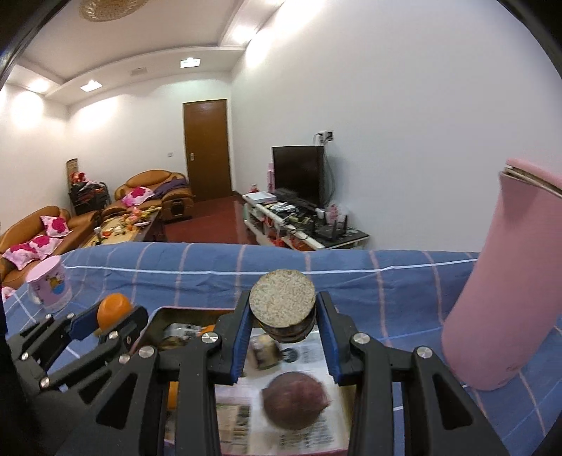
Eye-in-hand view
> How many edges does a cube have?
Twelve edges
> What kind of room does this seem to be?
It looks like a living room in a home, with sofas and a television.
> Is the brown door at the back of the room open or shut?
The brown door is shut.
> What distance separates the surface at x=225, y=365 from the camera? (in centimeters) No need to be exact.
6cm
> Please determine how far apart the surface at x=446, y=324 and the tray at x=156, y=316 are. (in centimeters) No need to be exact.
35cm
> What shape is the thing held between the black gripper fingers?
It is round, roughly like a ball.
